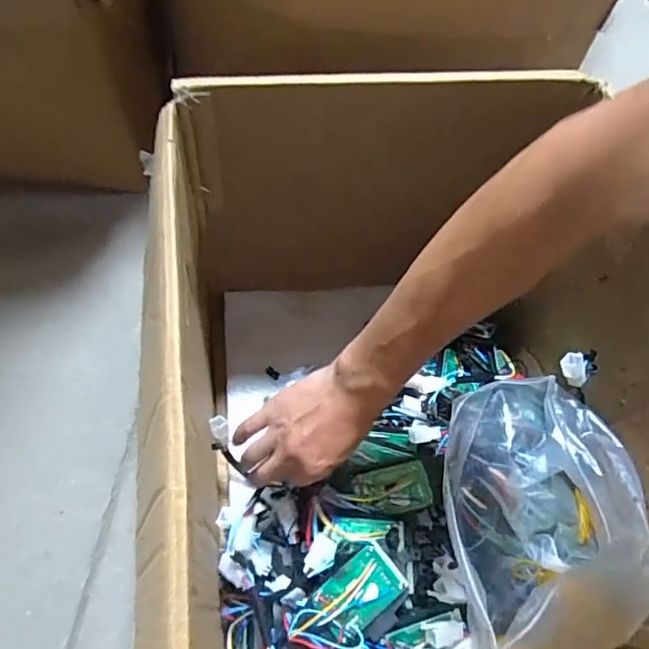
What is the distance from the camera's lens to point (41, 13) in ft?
1.812

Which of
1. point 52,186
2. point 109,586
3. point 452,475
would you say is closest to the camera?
point 452,475

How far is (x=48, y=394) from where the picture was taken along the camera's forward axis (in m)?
0.695

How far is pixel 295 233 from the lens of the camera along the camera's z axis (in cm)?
71.8

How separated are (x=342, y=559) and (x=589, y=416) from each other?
0.909 feet

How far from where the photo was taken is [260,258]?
2.427 ft

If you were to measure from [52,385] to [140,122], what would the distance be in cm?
39.1

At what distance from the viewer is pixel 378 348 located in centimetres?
43.1

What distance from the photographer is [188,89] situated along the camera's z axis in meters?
0.437

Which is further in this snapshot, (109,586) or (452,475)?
(109,586)

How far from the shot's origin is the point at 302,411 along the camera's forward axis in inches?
19.17

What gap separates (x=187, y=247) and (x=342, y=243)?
0.899 feet

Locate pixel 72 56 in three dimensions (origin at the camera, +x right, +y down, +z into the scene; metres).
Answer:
(-0.301, -0.320, 0.610)

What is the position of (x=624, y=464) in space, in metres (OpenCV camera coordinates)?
(0.266, 0.123, 0.478)

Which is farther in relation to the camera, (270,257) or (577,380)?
(270,257)

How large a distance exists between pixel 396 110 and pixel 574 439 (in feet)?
1.254

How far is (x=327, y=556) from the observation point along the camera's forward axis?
513 millimetres

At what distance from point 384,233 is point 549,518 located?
39.1 centimetres

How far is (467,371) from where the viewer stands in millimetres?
649

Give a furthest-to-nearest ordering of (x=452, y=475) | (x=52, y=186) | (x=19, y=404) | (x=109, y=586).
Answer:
1. (x=52, y=186)
2. (x=19, y=404)
3. (x=109, y=586)
4. (x=452, y=475)

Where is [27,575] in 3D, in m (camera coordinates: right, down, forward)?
(-0.331, 0.279, 0.590)

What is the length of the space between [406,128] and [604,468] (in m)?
0.400

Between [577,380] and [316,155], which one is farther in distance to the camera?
[316,155]
